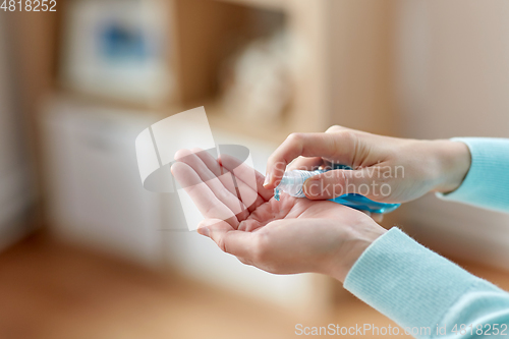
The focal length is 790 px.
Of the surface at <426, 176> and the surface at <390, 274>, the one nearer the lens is the surface at <390, 274>.
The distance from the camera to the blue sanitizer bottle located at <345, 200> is 65.1 cm.
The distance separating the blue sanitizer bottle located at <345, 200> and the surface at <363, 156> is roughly 3.9 cm.
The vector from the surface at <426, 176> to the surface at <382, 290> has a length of 16.5 cm.
